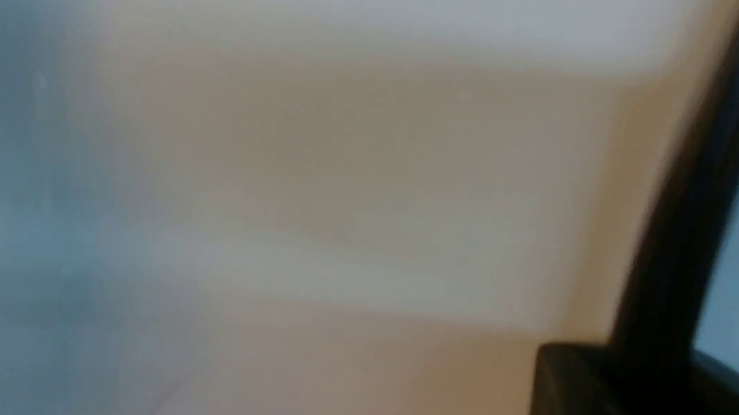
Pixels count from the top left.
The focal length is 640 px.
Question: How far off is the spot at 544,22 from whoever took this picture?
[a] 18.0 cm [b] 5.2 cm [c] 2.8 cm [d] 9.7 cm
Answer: d

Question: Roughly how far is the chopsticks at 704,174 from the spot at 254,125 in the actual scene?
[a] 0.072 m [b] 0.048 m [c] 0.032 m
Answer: a

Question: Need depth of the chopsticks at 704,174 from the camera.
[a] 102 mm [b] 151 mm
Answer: a

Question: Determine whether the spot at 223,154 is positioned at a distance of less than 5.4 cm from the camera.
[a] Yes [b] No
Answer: b

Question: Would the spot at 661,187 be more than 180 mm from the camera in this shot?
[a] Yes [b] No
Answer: b

